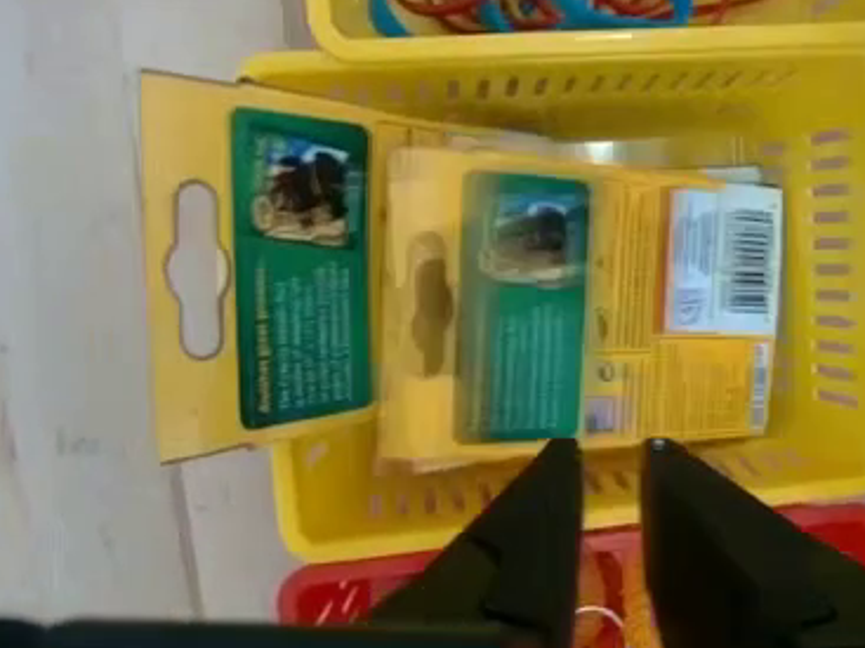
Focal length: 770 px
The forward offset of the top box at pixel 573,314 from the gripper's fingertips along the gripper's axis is 8 centimeters.
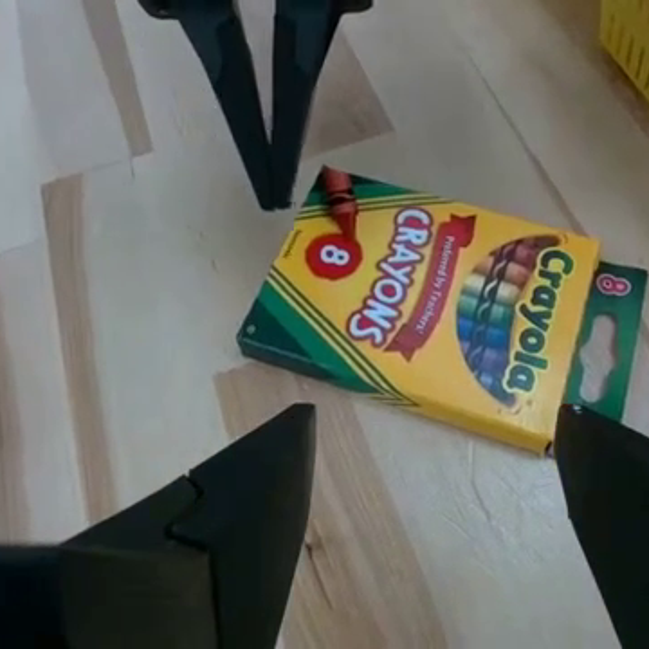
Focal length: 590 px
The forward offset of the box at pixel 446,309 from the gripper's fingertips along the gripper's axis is 7 centimeters.
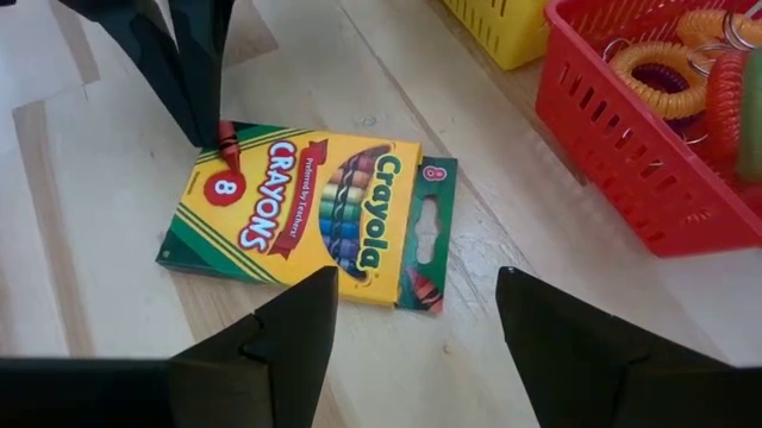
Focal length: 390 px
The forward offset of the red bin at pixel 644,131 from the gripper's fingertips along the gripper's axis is 4 centimeters.
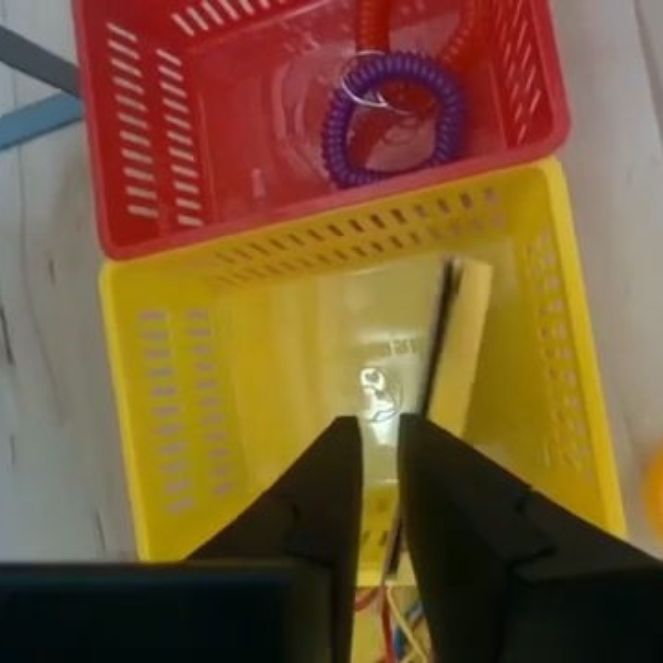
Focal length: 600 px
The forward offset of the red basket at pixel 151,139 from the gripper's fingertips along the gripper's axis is 15 centimeters.
